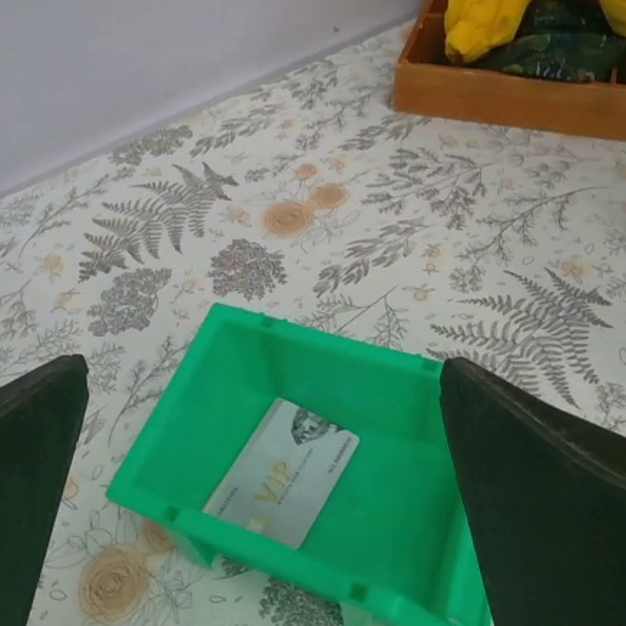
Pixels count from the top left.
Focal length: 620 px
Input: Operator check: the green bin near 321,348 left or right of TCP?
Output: To grasp the green bin near 321,348, the jaws have to slide right.
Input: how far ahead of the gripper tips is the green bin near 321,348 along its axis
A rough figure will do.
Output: Only counting the approach direction, the green bin near 321,348 is forward of the fingertip plane by 102 millimeters.
